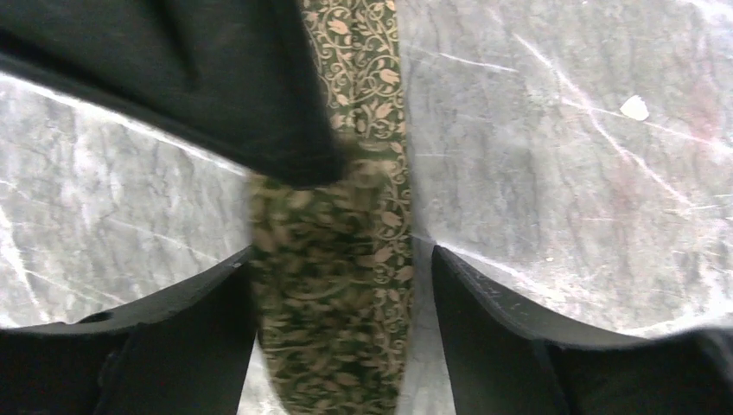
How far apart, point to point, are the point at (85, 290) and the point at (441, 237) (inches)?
Approx. 6.4 inches
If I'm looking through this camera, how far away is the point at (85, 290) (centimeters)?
Approx. 16.8 centimeters
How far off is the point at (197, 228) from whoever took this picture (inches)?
Approx. 6.5 inches
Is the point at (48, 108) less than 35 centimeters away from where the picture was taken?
Yep
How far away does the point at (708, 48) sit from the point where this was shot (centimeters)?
Approx. 14.6 centimeters
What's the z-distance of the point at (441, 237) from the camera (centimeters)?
Approx. 15.4 centimeters
